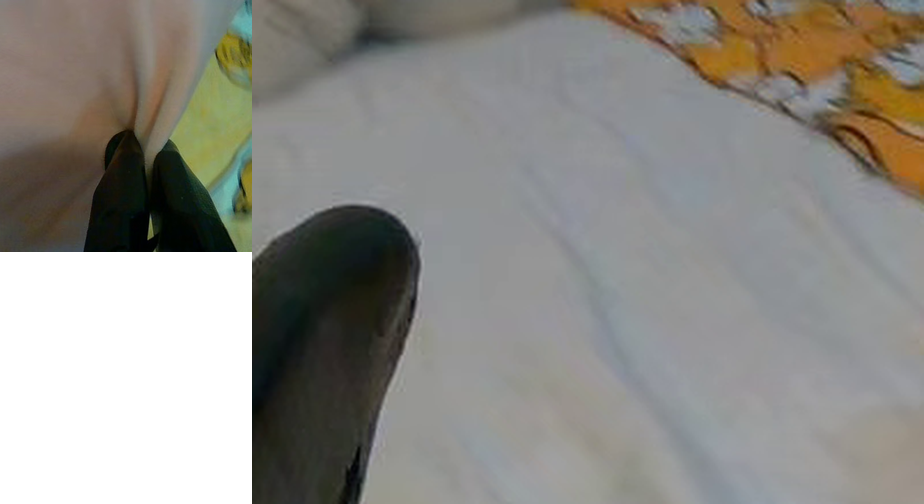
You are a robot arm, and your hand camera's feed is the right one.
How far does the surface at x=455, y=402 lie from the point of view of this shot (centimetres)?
The surface at x=455, y=402 sits about 48.9 centimetres away.
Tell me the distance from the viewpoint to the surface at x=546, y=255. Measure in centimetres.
The camera is 62.0 centimetres from the surface at x=546, y=255.
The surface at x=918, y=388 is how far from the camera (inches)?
Depth: 18.6 inches.
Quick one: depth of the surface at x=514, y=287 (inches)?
Maybe 23.1 inches.
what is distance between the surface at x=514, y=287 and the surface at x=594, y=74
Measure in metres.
roughly 0.407 metres
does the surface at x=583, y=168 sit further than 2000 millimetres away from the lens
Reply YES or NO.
NO.
